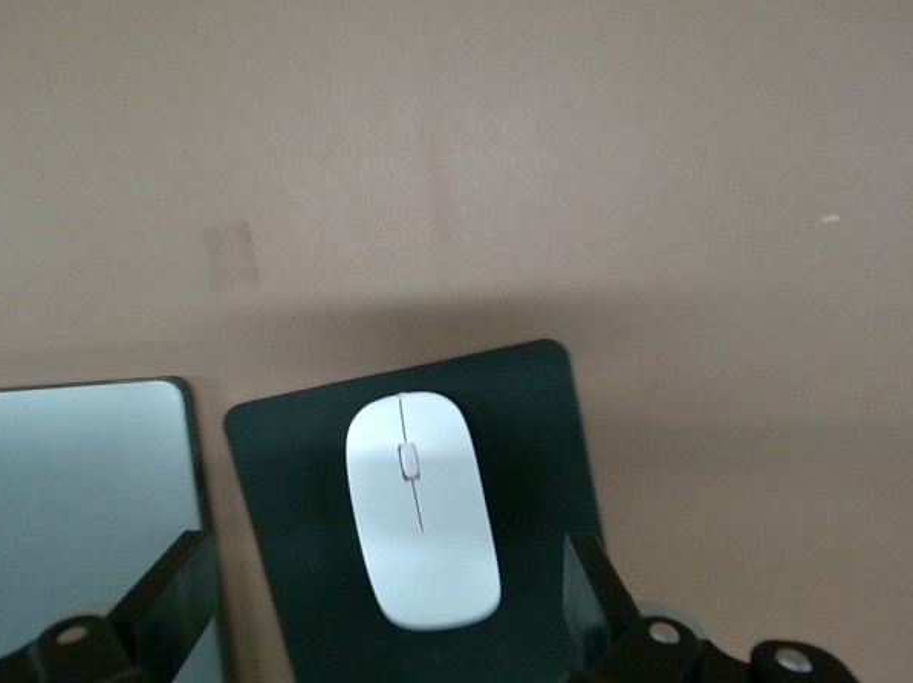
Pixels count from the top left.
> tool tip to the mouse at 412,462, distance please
10.3 cm
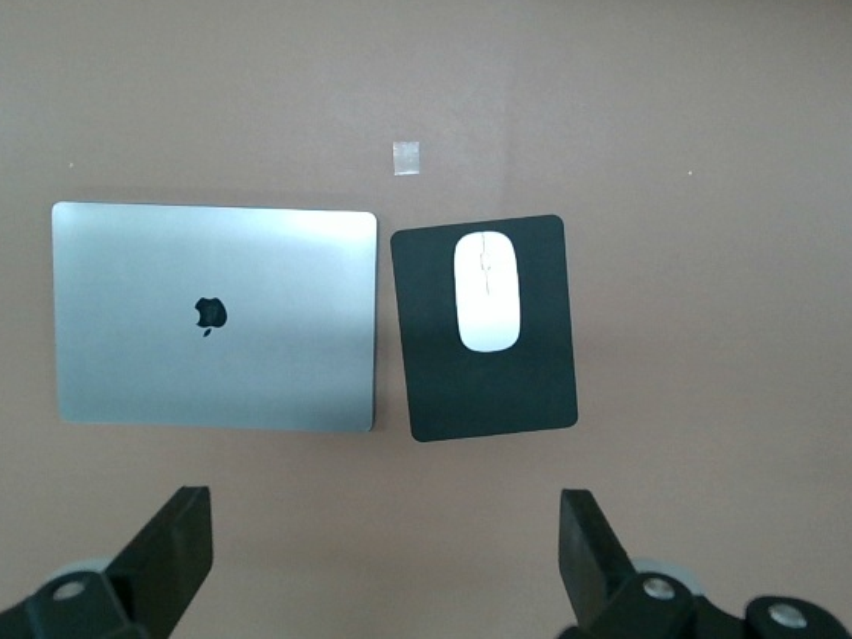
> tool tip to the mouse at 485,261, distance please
40.7 cm
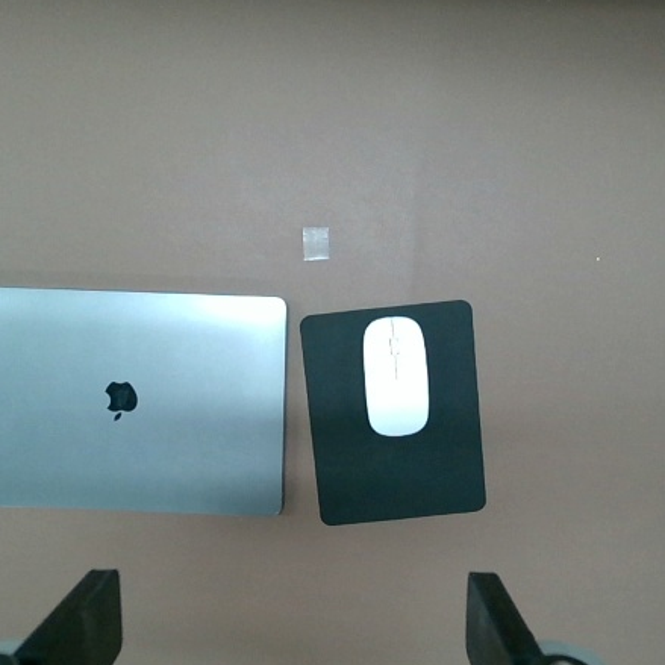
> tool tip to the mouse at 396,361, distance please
40.6 cm
